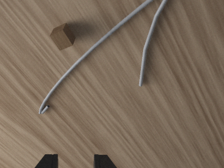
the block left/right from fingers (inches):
0.7 to the left
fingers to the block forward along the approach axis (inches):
7.9
